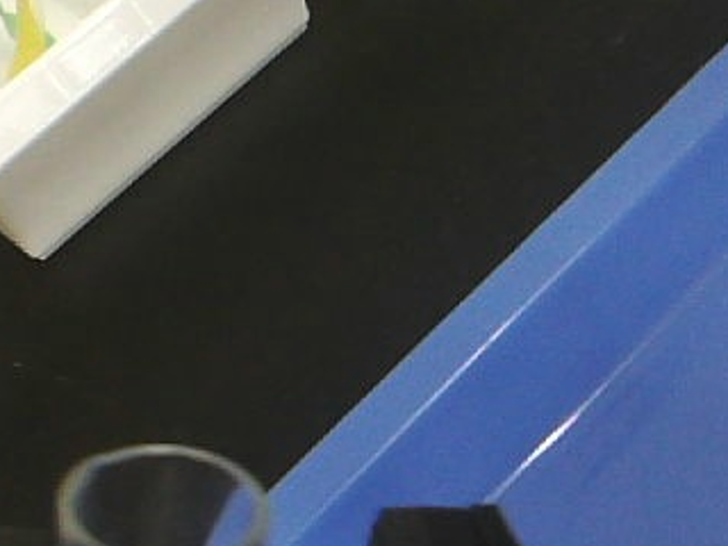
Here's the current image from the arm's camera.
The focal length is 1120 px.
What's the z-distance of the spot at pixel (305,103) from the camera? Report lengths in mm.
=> 373 mm
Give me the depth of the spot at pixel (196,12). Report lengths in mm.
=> 352 mm
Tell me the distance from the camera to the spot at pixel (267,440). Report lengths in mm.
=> 289 mm
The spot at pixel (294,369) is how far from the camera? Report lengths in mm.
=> 302 mm
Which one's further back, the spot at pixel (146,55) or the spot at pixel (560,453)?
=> the spot at pixel (146,55)
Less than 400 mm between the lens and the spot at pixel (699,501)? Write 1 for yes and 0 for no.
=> 1
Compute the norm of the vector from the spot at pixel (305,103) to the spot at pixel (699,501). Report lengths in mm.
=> 187 mm
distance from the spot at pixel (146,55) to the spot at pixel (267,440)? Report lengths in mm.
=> 132 mm
